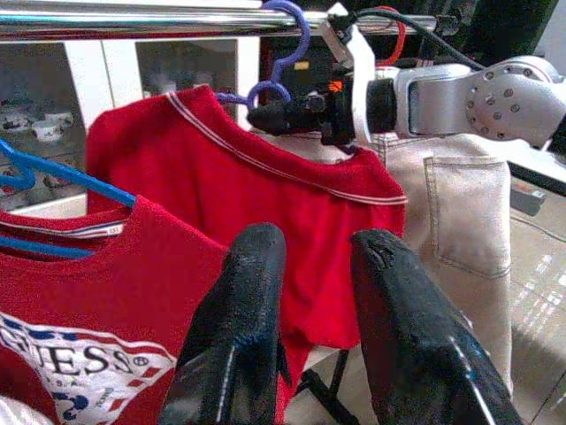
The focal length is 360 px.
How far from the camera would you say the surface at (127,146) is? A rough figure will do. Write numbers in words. Thirty-seven centimetres
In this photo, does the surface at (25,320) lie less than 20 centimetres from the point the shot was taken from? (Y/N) N
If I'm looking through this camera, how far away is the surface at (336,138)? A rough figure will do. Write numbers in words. Thirty-two centimetres
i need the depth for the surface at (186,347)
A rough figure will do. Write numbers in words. Six centimetres
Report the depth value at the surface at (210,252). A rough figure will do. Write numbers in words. Twenty-three centimetres
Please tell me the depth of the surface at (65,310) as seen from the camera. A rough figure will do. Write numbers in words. Twenty-eight centimetres
